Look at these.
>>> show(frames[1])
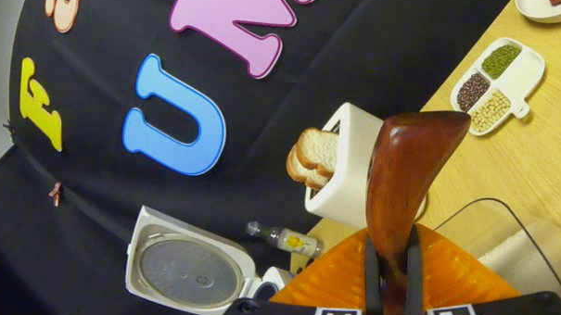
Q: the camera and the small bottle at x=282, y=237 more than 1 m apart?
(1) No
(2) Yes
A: 1
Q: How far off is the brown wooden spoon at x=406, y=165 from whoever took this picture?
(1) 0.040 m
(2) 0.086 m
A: 2
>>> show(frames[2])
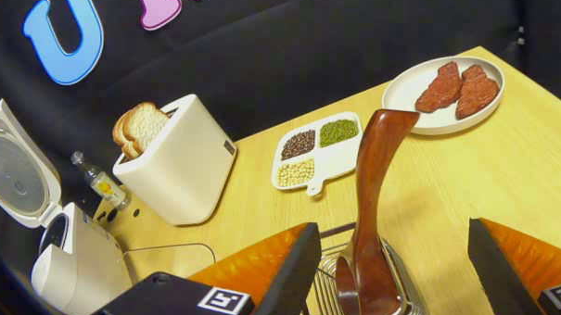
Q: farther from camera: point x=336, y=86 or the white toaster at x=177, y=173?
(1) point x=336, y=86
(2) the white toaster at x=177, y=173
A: 1
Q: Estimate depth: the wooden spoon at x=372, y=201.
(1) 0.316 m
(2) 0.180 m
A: 2
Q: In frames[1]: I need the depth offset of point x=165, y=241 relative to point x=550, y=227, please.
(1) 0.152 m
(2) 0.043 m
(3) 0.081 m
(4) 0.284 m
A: 4
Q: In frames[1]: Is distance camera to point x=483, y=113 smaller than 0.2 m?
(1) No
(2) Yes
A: 1
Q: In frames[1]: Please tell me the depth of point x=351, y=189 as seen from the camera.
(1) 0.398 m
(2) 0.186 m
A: 1
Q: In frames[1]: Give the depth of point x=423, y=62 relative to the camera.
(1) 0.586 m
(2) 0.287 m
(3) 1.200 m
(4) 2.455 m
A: 1
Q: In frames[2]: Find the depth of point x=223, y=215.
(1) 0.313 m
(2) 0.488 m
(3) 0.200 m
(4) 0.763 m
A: 2
